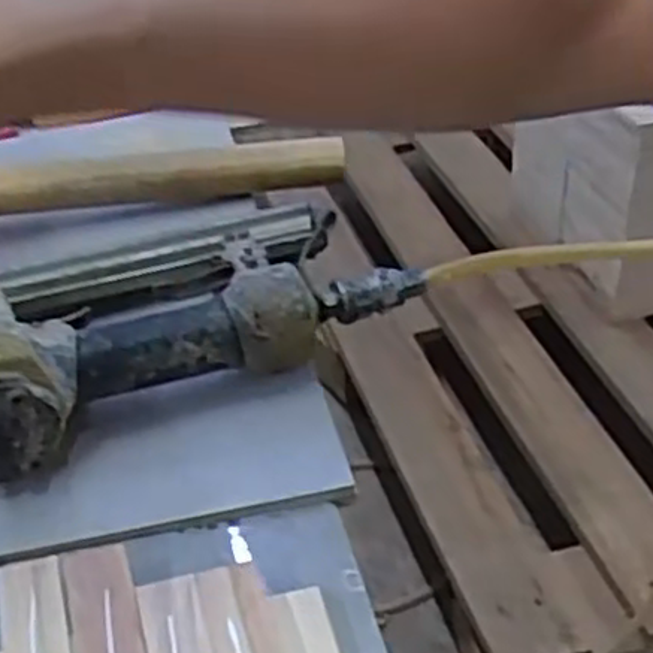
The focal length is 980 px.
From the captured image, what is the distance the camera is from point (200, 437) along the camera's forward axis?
1.550 ft

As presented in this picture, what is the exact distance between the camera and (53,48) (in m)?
0.304

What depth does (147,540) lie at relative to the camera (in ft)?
1.411

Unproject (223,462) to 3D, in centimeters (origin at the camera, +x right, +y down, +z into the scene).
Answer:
(-4.9, 6.4, 45.8)

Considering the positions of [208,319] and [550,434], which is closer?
[208,319]

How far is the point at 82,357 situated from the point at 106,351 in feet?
0.038

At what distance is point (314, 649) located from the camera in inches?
14.78

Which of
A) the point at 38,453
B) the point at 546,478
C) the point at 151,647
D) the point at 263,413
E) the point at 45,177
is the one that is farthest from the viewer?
the point at 546,478

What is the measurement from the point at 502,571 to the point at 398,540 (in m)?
0.221

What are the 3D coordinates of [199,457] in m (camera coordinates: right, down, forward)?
(-0.061, 0.063, 0.463)

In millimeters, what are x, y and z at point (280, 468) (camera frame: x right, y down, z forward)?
(-22, 66, 454)

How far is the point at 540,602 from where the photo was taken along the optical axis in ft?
3.369

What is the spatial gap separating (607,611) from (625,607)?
1.9 centimetres

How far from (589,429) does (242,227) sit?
0.753 m

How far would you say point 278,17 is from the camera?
0.305m

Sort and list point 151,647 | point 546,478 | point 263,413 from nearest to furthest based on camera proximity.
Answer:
point 151,647, point 263,413, point 546,478

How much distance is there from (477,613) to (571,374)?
377mm

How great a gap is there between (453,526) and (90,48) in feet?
2.891

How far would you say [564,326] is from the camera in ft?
4.348

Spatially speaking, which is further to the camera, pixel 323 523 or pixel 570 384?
pixel 570 384

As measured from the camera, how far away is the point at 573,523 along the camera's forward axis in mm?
1118

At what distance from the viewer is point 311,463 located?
45.6cm

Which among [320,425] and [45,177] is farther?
[45,177]
